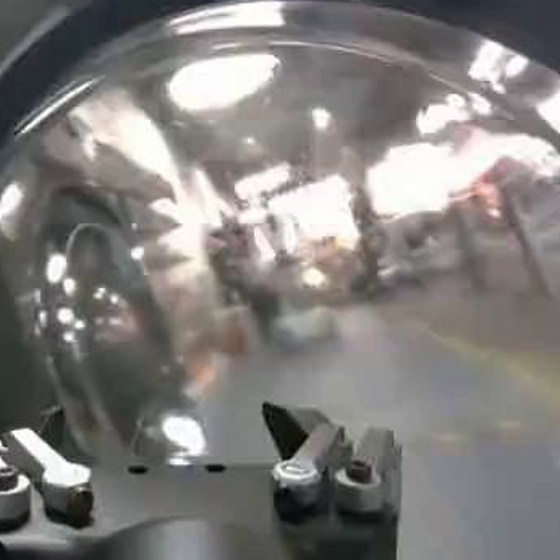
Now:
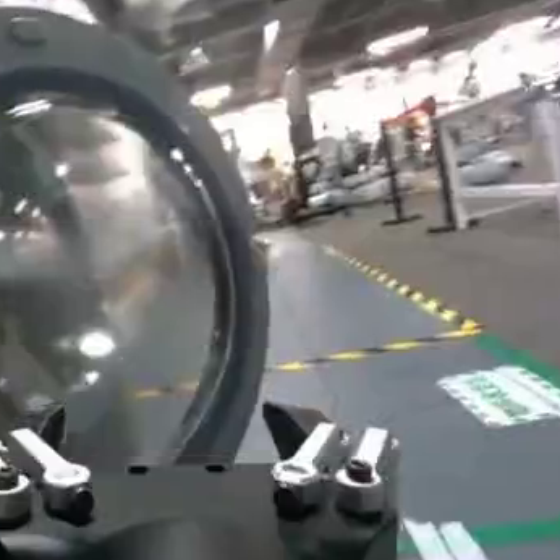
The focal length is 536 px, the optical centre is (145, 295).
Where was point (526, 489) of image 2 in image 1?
out of view
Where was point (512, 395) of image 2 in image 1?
out of view
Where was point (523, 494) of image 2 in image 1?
out of view
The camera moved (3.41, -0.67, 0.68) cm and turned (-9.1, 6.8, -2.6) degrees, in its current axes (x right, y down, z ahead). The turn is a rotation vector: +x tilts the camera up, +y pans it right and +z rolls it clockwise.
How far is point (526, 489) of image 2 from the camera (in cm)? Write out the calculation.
In image 1: out of view, so can't triangulate
Depth: about 89.1 cm
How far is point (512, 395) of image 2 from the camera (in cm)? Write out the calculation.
In image 1: out of view, so can't triangulate
Depth: about 122.1 cm
